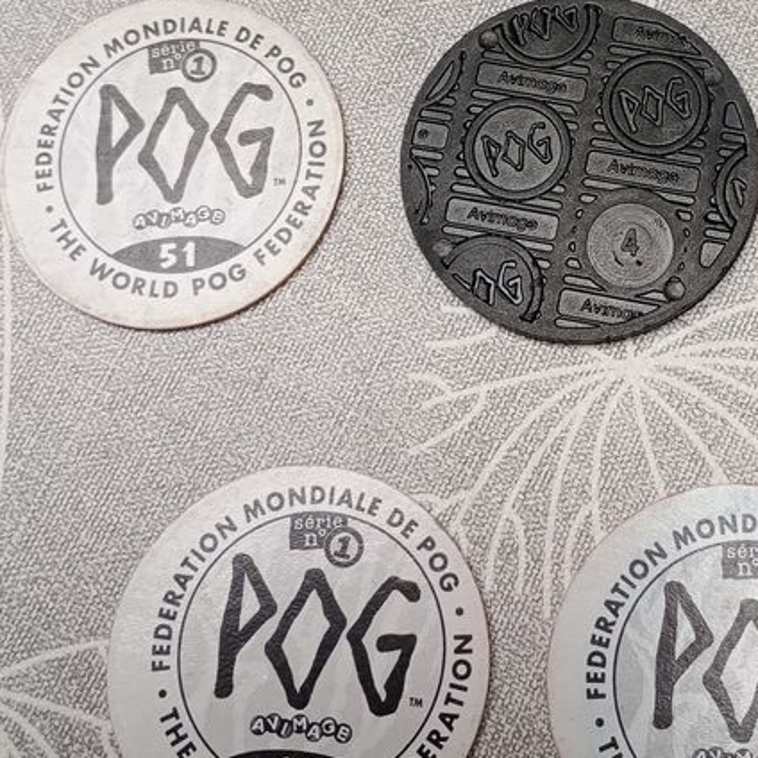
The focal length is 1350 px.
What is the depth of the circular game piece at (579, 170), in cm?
15.7
